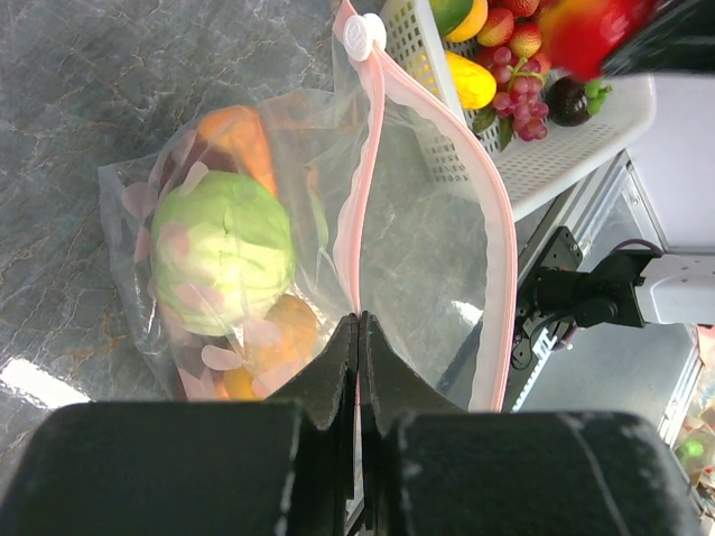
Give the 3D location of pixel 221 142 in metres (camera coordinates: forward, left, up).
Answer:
(0.287, 0.089, 0.081)

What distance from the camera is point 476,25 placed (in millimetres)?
437

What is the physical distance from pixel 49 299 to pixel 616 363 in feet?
2.580

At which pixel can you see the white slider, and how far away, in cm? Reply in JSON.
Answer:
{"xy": [359, 36], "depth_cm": 16.2}

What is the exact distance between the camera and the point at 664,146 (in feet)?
2.183

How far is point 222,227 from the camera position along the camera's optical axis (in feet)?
0.798

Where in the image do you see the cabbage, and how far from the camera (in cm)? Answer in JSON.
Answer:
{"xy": [224, 250], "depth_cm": 24.3}

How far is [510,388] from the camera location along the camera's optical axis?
0.573 m

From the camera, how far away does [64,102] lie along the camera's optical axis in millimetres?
311

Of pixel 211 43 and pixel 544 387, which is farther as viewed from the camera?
pixel 544 387

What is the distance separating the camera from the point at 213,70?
36.4cm

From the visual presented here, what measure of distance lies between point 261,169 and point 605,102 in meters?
0.486

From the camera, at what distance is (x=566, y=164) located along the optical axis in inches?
18.87

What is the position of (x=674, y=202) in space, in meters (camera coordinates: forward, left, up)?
(0.730, -0.537, 0.111)

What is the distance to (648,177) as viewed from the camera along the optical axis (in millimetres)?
722

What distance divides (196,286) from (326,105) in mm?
244

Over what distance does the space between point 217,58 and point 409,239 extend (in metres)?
0.252

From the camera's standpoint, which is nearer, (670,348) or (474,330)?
(474,330)

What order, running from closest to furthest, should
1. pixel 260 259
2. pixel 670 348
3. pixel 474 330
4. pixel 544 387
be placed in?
pixel 260 259 → pixel 474 330 → pixel 544 387 → pixel 670 348

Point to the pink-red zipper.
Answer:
(492, 234)
